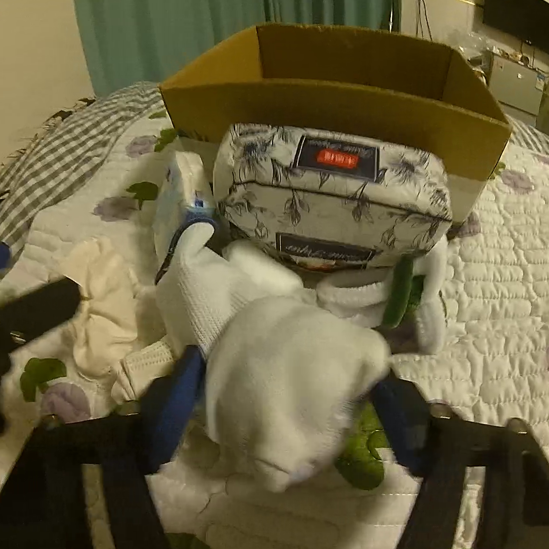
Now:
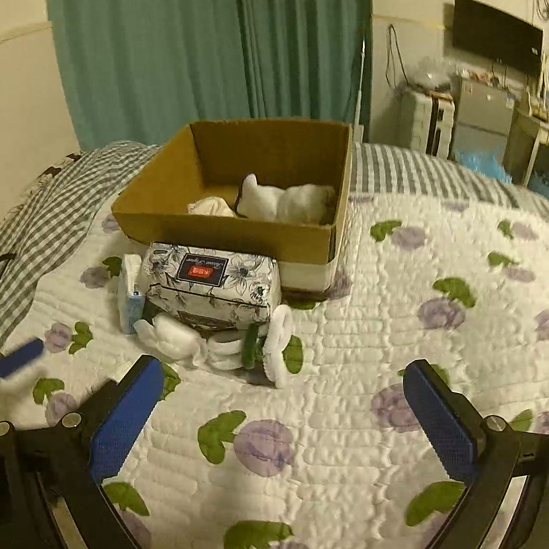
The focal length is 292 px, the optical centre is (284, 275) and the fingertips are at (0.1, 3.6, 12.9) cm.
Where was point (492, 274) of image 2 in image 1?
out of view
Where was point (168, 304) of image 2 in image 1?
[262, 220]
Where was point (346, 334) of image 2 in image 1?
[489, 281]
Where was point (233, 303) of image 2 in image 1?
[399, 212]
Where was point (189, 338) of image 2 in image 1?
[286, 283]
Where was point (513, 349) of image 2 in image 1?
out of view
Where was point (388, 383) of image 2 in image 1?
out of view
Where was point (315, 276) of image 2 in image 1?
[465, 197]
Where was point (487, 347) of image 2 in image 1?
out of view
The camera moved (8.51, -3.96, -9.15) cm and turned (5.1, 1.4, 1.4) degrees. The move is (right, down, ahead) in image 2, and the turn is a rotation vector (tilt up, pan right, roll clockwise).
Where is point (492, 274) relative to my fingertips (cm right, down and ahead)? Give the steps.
Same point in image 1: out of view, so can't triangulate
Estimated depth ≈ 24.9 cm
Right of the camera ≈ 21.8 cm
Down from the camera ≈ 0.0 cm
From the fingertips = (right, down, depth) - fingertips = (21.8, 0.0, 24.9) - (0.1, 3.6, 12.9) = (21.7, -3.6, 12.0) cm
Between the fingers? no
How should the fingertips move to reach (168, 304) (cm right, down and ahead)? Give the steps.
Same point in image 1: (262, 220)
Lens distortion: too large to triangulate
Estimated depth ≈ 23.6 cm
Right of the camera ≈ -10.0 cm
Down from the camera ≈ 2.5 cm
From the fingertips = (right, down, depth) - fingertips = (-10.0, 2.5, 23.6) - (0.1, 3.6, 12.9) = (-10.1, -1.1, 10.7) cm
Between the fingers? no
